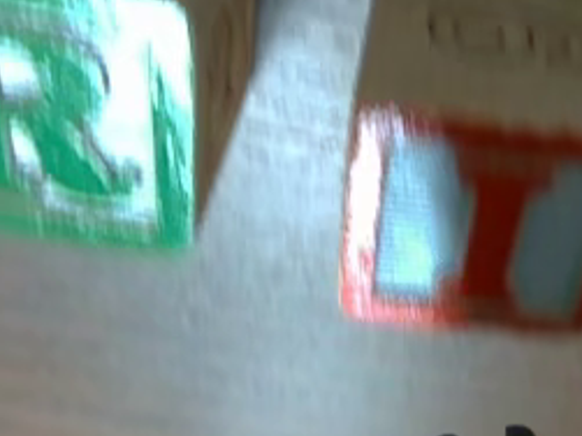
Q: How far away from the viewer does the surface at (297, 98) sit, in mm? A rough figure will do. Answer in JSON.
A: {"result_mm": 104}
Q: Along the viewing direction, how far away is the surface at (49, 84), in mm? A rough figure will do. Answer in JSON.
A: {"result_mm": 71}
Q: Farther one, the surface at (45, 369) or the surface at (195, 112)? Answer in JSON.
A: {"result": "surface at (45, 369)"}
Q: Tell me the distance between the camera and the surface at (325, 270). Use mm. A rough figure will do. Answer in JSON.
A: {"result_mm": 126}
Q: depth of the surface at (495, 184)
Use mm. A rough figure will do. Answer in JSON.
A: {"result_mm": 68}
Q: the depth at the surface at (321, 309), in mm? A rough figure will do. Answer in JSON.
A: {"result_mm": 133}
Q: how far is the surface at (195, 112) from the surface at (297, 98) in real life
Use mm. A rough figure will do. Answer in JSON.
A: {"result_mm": 35}
Q: Could you work out the distance between the surface at (321, 309) and the surface at (495, 184), in mm? A rough figure will do. Answer in JSON.
A: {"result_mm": 69}
